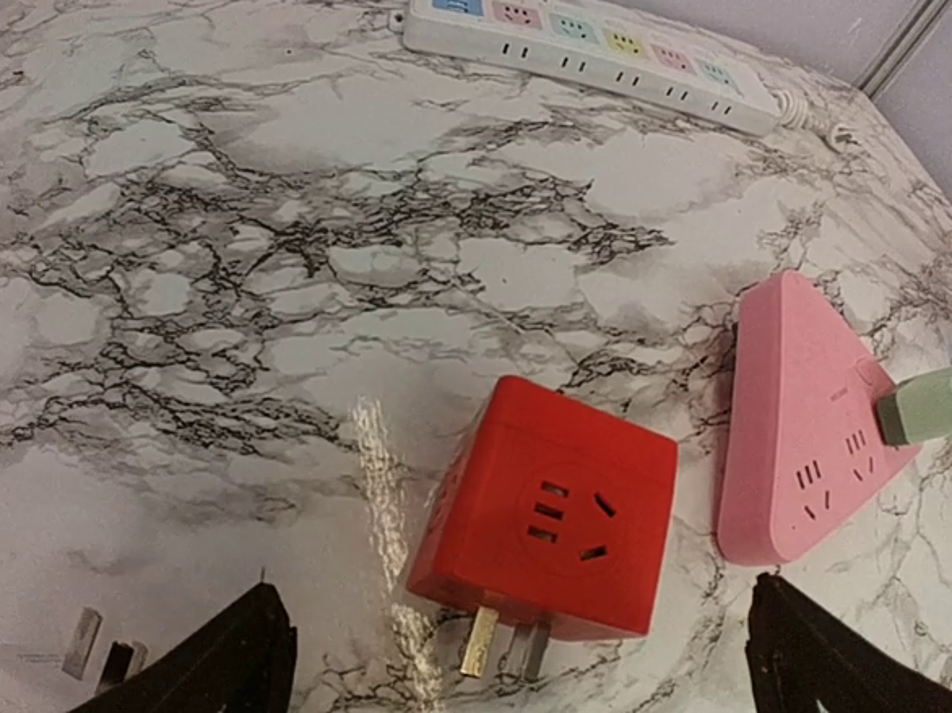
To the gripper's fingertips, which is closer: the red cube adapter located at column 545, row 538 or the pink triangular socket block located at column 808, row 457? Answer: the red cube adapter
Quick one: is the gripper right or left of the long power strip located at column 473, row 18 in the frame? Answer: right
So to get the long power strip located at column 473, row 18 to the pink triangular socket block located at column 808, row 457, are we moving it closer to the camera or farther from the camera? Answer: closer
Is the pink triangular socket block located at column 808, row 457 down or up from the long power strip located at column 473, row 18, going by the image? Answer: down
